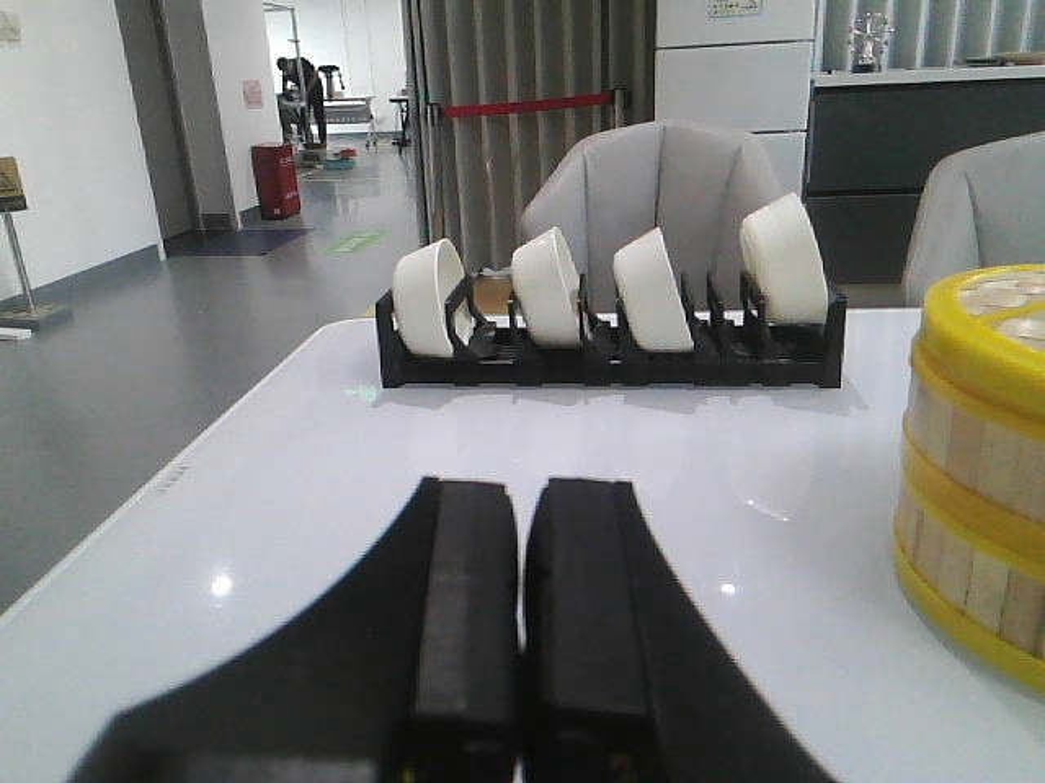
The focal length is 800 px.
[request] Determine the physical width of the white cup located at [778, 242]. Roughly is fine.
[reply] Approximately 6 cm.
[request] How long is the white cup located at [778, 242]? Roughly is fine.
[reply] Approximately 11 cm.
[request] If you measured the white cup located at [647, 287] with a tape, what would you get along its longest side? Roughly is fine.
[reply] Approximately 10 cm.
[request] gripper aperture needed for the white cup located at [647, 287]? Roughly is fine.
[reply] Approximately 5 cm.
